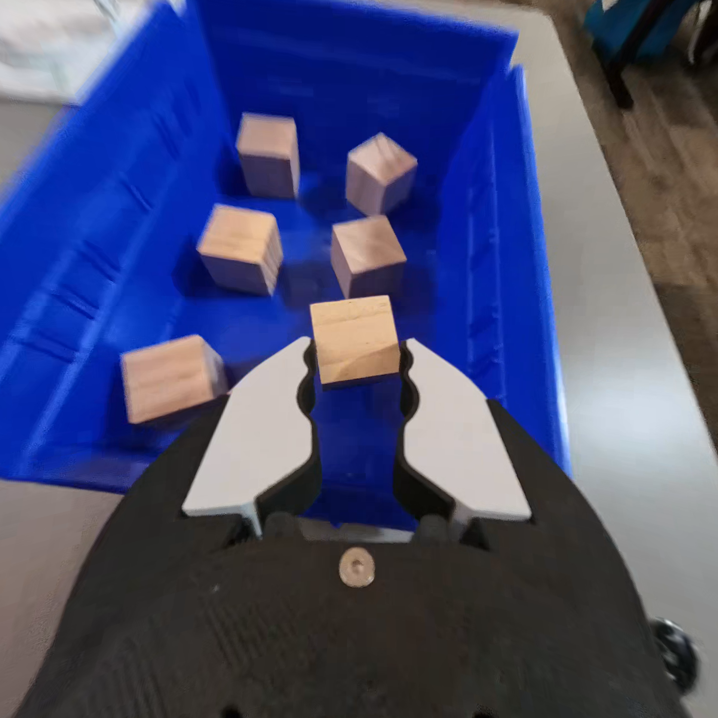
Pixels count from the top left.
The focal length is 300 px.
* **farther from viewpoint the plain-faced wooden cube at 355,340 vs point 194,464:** the plain-faced wooden cube at 355,340
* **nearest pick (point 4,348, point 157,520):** point 157,520
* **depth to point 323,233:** 24.6 centimetres
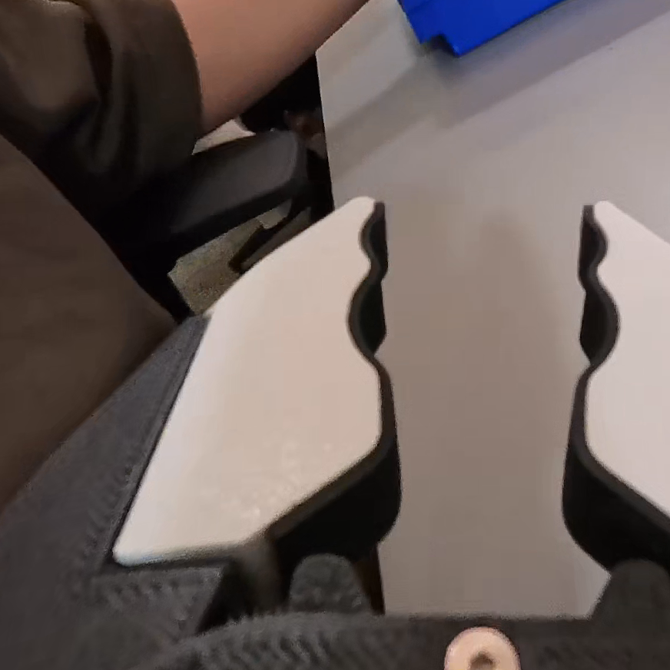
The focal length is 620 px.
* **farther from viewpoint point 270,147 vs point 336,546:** point 270,147
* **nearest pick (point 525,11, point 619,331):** point 619,331
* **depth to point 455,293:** 30.4 centimetres
